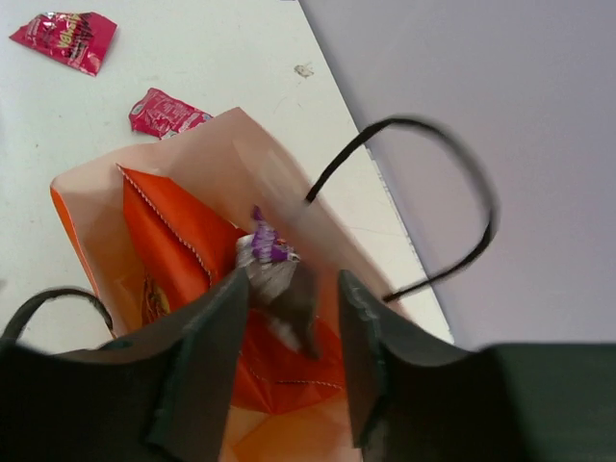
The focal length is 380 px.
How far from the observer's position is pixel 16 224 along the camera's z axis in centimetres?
40.1

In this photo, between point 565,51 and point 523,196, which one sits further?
point 523,196

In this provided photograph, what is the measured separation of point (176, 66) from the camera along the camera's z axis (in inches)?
21.07

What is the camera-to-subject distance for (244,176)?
23.1 centimetres

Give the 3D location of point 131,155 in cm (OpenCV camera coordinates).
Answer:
(-9.5, -4.4, 20.2)

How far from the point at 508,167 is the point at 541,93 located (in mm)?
78

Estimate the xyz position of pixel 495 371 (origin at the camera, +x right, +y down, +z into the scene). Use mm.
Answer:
(16, 12, 33)

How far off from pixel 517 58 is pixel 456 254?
241 mm

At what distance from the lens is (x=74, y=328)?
1.266ft

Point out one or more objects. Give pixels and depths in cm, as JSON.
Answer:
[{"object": "orange-red chip bag", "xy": [164, 255], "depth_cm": 19.5}, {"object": "paper bag", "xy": [207, 159], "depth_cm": 22.3}]

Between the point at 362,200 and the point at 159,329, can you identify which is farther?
the point at 362,200

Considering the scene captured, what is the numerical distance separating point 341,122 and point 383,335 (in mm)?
554

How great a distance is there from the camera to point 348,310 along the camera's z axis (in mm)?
110

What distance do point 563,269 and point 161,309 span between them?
373mm

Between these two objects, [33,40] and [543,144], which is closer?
[543,144]

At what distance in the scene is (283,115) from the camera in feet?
1.860

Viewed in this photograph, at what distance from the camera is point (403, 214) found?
571 mm

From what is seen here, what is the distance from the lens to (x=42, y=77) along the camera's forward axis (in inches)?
18.37
